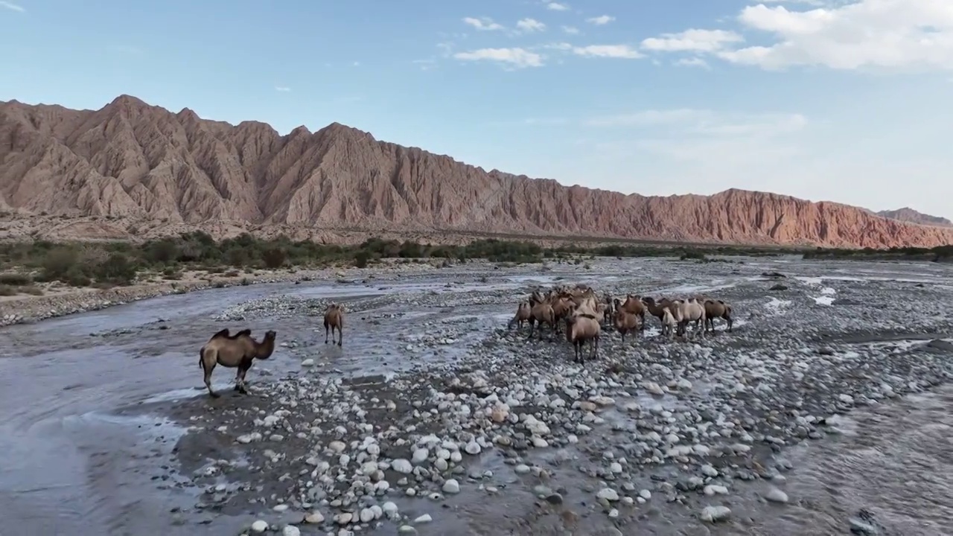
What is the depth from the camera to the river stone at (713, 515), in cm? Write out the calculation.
Edge pixels: (699, 514), (731, 513)
Physical size across the line of sight ≈ 30.6 cm
Size in the image = √((731 - 699)² + (514 - 513)²) = 32 px
Focal length ≈ 590 px
Depth = focal length × physical size / size in the image = 590 × 30.6 / 32 = 564.2 cm
